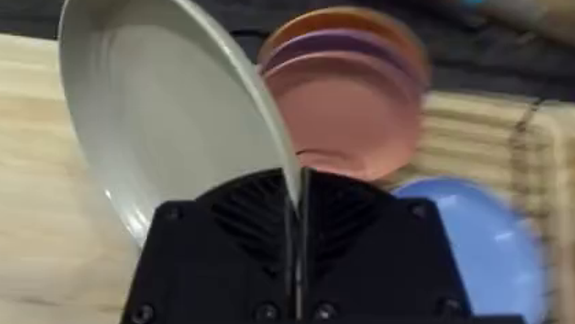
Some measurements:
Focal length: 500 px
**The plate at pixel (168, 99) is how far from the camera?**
Approximately 23.5 cm

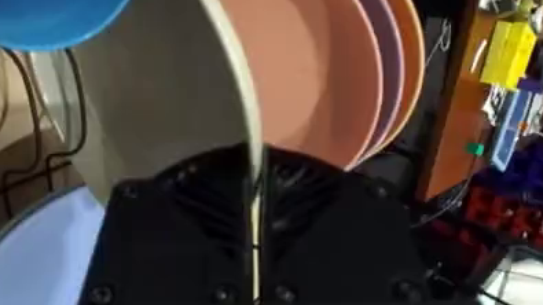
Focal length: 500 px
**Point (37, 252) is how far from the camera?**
Approximately 30.7 cm

